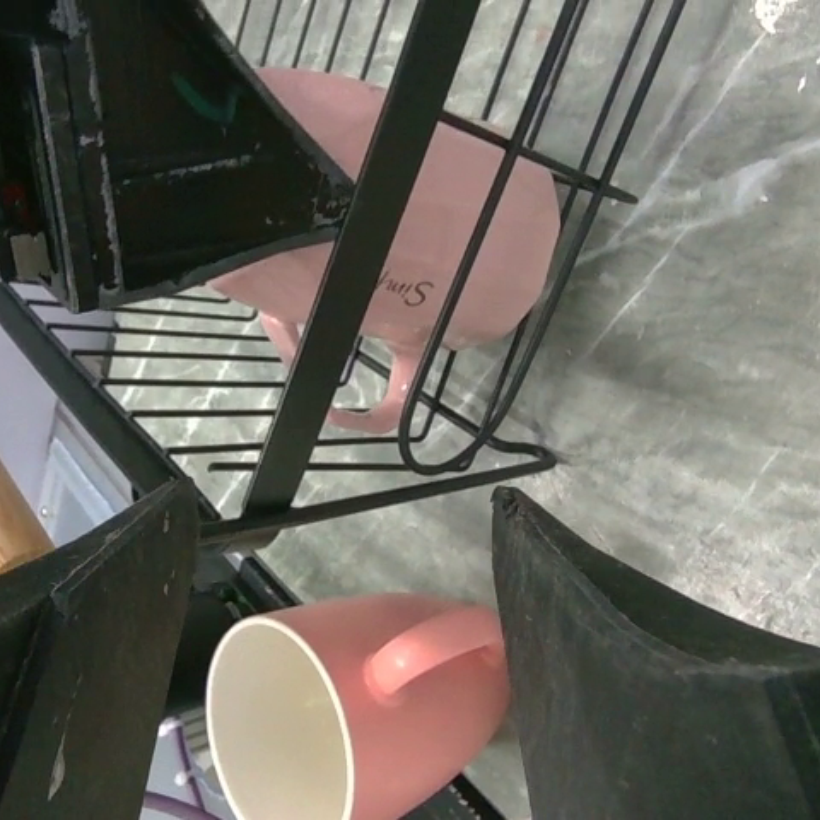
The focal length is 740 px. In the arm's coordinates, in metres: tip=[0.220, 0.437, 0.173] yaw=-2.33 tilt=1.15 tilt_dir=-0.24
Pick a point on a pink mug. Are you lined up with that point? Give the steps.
Pink mug: at (357, 696)
Going straight down, the gripper lands at: (690, 475)
Gap right in the picture ~ -0.063 m
Gap up in the picture ~ -0.068 m
Picture right, in the arm's axes = (cos(yaw), sin(yaw)) = (cos(-2.33), sin(-2.33)) = (-0.688, -0.725)
Picture up, in the arm's axes = (-sin(yaw), cos(yaw)) = (0.725, -0.688)
Move = gap right * picture right + gap up * picture up = -0.063 * (-0.688, -0.725) + (-0.068) * (0.725, -0.688) = (-0.006, 0.092) m
New position = tip + move = (0.220, 0.437) + (-0.006, 0.092) = (0.214, 0.529) m
Distance to move = sqrt((-0.006)**2 + 0.092**2) = 0.092 m
Lined up (within 0.02 m)? 0.092 >= 0.02, so no
